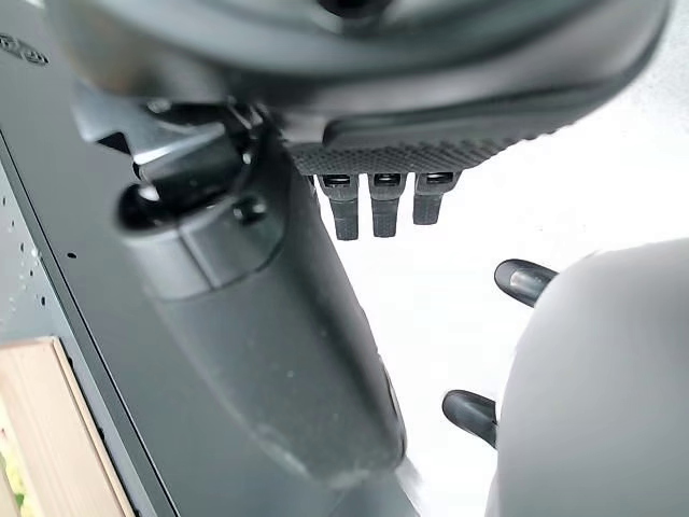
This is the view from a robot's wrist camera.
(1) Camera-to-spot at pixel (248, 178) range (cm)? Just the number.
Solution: 5.5
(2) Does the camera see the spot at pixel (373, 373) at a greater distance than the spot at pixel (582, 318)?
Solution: No.
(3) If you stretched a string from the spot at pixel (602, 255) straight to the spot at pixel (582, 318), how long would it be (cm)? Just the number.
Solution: 4.2
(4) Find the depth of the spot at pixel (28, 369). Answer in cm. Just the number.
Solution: 37.1
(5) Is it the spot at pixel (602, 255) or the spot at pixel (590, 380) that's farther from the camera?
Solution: spot at pixel (602, 255)
